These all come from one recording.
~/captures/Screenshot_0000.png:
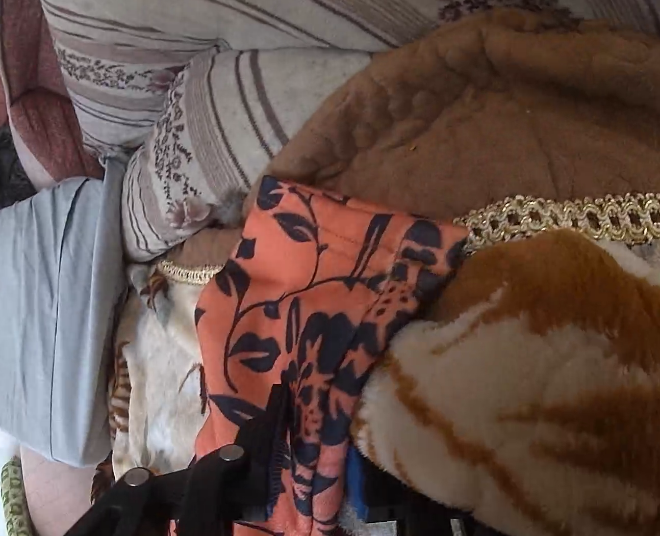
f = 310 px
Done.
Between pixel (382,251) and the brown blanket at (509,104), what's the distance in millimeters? 76
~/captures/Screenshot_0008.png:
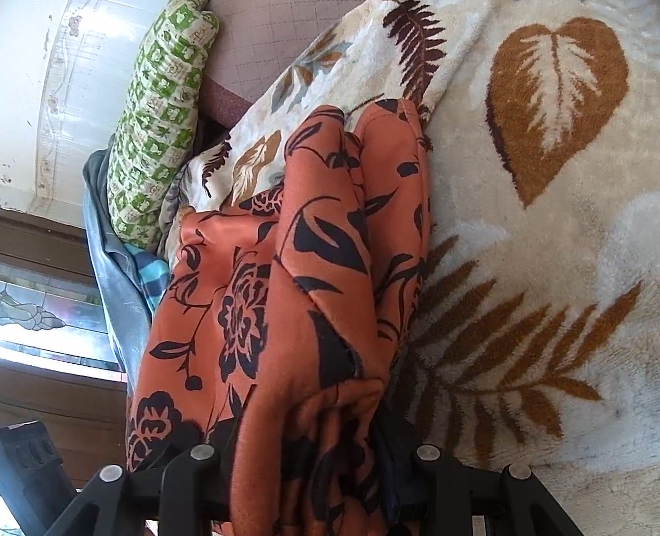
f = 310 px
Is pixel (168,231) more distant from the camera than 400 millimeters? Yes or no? yes
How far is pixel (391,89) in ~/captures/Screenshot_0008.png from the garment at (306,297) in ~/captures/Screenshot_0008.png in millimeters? 235
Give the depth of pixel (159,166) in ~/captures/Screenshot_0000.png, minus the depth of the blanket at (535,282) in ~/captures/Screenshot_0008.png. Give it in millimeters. 84
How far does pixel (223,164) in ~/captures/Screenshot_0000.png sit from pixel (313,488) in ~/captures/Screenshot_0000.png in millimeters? 165
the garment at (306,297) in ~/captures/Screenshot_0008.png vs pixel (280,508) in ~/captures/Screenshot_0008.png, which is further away garment at (306,297) in ~/captures/Screenshot_0008.png
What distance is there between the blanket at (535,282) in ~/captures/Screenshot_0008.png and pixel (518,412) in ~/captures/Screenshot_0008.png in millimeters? 60
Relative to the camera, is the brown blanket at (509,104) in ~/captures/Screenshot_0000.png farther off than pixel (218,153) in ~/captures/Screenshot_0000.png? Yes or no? no
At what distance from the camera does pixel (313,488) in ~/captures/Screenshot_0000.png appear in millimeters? 79
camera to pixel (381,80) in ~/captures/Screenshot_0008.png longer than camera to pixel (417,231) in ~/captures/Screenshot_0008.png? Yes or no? yes
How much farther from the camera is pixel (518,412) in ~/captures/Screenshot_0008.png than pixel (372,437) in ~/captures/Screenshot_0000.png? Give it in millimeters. 40
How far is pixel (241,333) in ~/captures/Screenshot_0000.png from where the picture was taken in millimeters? 117
